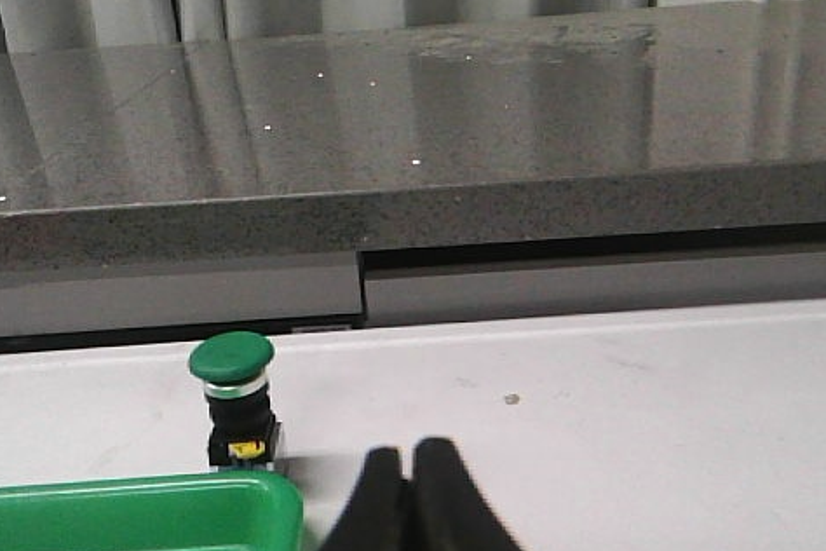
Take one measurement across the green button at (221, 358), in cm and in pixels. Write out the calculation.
Actual span ≈ 3.6 cm
Edge pixels: (190, 358), (270, 358)
Apparent span = 270 − 190 = 80 px
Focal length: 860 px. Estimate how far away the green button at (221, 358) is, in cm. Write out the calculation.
Distance = focal length × actual span / apparent span = 860 × 3.6 / 80 = 38.7 cm
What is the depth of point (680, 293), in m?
0.565
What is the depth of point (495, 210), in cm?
52.2
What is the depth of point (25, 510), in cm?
38.7
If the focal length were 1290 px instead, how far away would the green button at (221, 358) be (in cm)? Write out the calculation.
Distance = focal length × actual span / apparent span = 1290 × 3.6 / 80 = 58.0 cm
